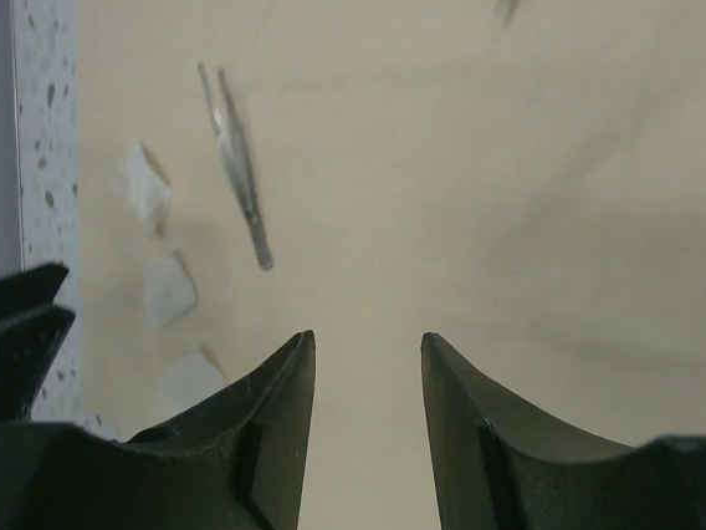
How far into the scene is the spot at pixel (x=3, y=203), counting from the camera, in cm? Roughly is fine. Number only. 62
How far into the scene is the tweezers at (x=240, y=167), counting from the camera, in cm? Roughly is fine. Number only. 32
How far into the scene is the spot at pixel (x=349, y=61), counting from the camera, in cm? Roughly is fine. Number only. 27
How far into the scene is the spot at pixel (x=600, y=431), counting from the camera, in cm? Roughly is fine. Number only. 20
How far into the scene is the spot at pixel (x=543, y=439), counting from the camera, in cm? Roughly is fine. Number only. 7
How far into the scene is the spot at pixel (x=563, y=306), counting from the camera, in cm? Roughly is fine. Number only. 21
